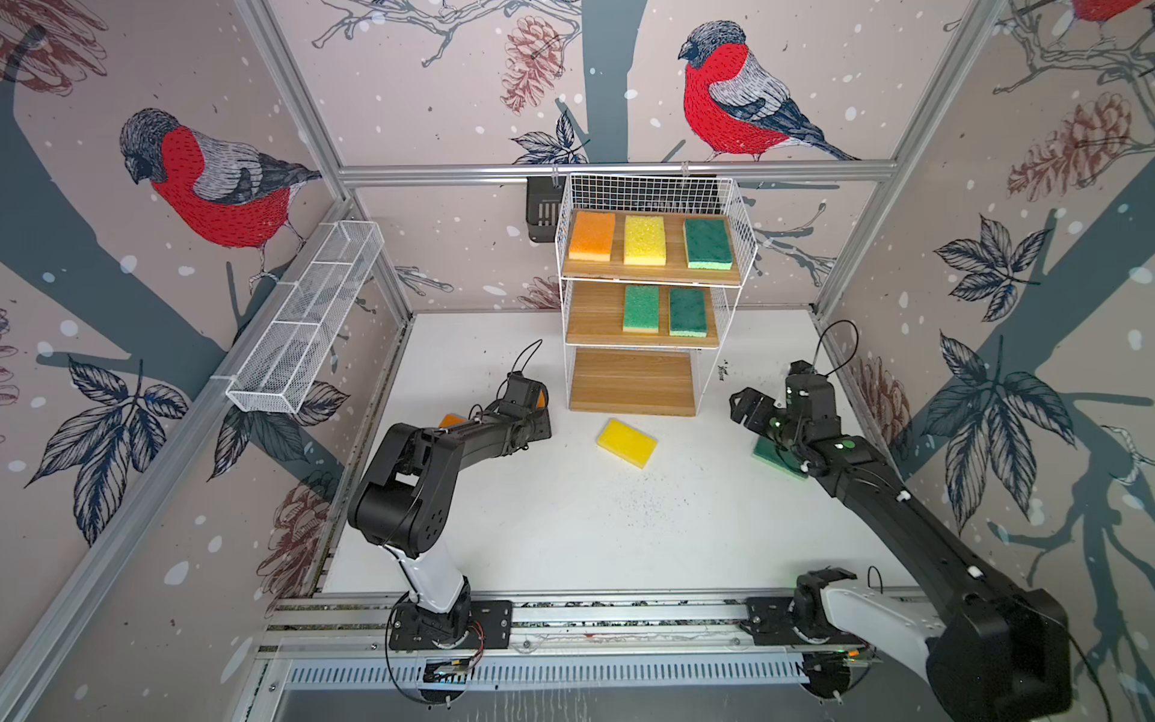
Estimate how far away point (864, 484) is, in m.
0.536
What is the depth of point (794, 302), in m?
1.272
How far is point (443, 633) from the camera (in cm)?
68.0
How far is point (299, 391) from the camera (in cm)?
69.2
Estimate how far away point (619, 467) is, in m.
0.937
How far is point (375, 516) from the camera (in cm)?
48.8
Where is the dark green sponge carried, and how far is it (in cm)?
(707, 245), 73.4 cm
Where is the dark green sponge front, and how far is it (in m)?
(687, 308), 0.862 m
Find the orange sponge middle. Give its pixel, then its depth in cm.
(592, 238), 74.7 cm
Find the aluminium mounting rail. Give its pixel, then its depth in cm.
(536, 623), 76.2 cm
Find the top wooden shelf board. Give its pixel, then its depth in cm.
(675, 266), 72.7 cm
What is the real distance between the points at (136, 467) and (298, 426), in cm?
29.5
